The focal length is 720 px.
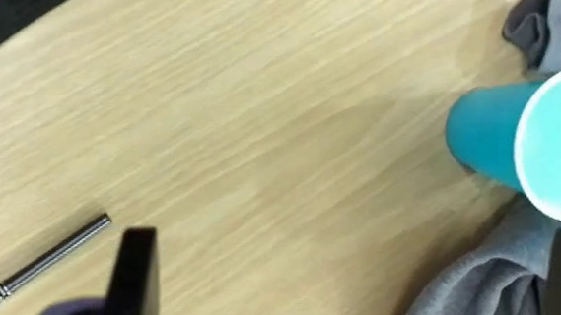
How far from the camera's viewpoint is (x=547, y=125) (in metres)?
0.54

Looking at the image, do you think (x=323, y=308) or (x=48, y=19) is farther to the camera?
(x=323, y=308)

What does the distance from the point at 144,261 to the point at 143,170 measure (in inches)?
14.67

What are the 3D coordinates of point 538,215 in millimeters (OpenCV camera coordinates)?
(178, 40, 521)

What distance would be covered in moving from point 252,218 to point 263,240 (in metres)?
0.02

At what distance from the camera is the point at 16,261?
0.49 meters

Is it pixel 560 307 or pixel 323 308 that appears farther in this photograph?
pixel 323 308

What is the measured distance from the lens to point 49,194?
487mm

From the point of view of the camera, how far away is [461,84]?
561mm

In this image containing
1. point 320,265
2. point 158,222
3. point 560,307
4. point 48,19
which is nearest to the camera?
point 560,307

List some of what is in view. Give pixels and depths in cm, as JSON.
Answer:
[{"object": "dark pen", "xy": [26, 274], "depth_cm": 48.4}]

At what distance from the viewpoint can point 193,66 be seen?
1.648 feet

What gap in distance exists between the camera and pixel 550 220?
508 millimetres

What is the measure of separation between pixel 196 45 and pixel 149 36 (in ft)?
0.11

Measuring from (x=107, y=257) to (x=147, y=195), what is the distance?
0.05 metres

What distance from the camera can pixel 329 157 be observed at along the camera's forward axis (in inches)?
21.27

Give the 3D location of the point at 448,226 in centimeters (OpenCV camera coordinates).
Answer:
(12.9, 5.4, 57.5)

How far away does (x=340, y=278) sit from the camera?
555 millimetres
